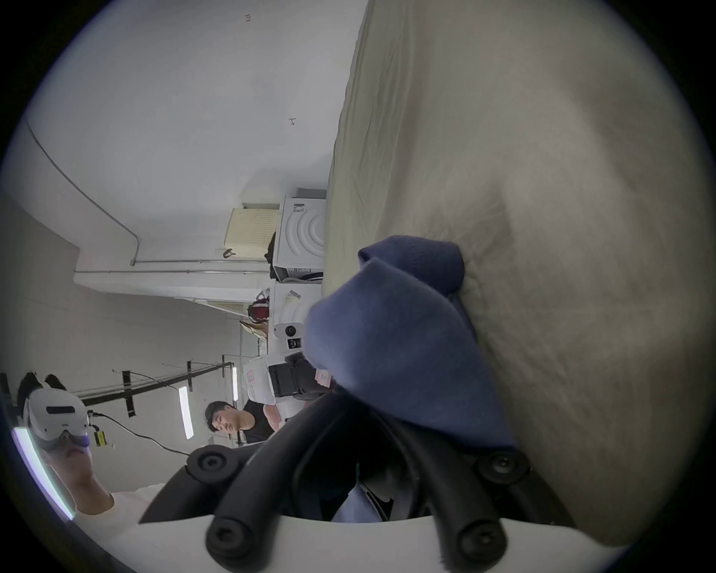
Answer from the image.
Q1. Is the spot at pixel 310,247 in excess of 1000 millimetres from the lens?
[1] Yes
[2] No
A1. 1

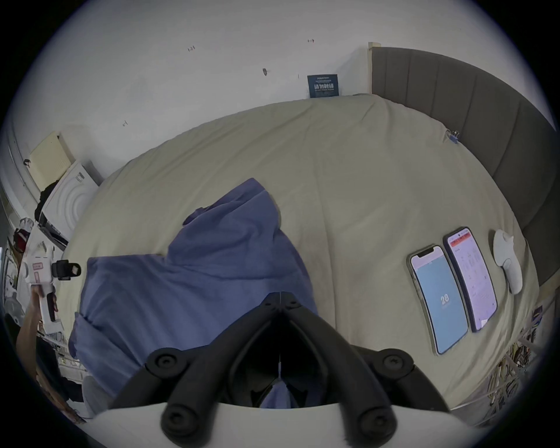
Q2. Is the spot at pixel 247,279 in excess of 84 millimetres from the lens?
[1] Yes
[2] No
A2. 1

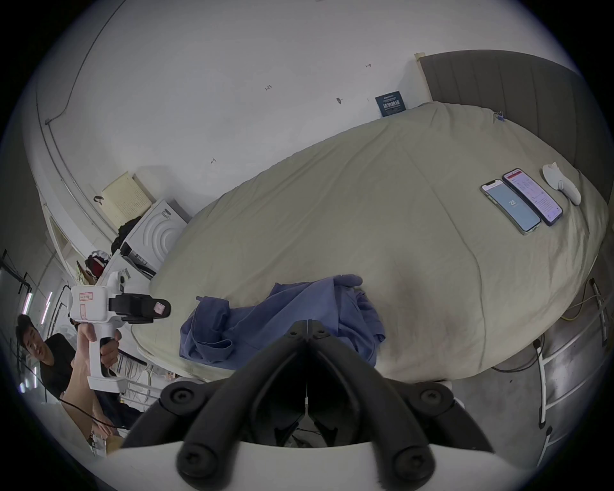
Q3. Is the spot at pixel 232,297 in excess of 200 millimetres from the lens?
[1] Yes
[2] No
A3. 1

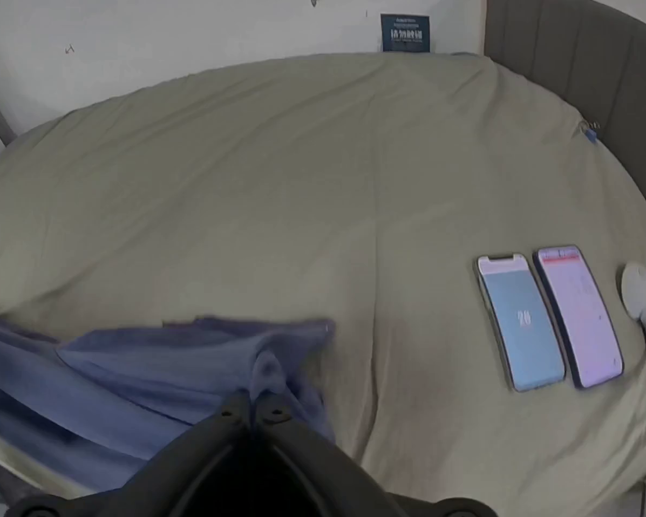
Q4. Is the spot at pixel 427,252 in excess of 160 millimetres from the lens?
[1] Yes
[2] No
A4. 1

